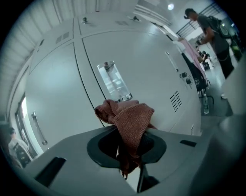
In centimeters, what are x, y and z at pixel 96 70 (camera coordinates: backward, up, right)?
(-12.2, 6.3, -6.2)

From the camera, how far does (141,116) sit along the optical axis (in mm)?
73

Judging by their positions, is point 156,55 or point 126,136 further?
point 156,55

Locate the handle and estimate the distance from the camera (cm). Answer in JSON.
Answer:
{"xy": [172, 62], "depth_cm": 19.9}

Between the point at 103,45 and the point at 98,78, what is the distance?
11.4 cm

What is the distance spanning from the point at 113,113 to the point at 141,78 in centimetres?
11.4

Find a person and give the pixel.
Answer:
(213, 34)

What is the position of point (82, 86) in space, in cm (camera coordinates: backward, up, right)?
(-11.2, 2.5, -9.1)

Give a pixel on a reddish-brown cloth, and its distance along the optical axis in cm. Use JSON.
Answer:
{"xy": [129, 123], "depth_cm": 7.2}

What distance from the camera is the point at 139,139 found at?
0.207 ft

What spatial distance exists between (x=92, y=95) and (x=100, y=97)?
0.02 meters

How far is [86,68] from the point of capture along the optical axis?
11.7cm

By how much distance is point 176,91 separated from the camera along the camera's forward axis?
0.18m

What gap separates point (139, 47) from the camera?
160mm

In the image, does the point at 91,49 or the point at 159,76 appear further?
the point at 159,76

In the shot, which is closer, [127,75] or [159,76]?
[127,75]

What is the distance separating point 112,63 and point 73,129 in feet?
0.60

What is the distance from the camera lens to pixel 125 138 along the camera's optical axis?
2.70 inches

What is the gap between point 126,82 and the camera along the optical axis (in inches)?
5.34

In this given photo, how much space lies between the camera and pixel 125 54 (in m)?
0.14
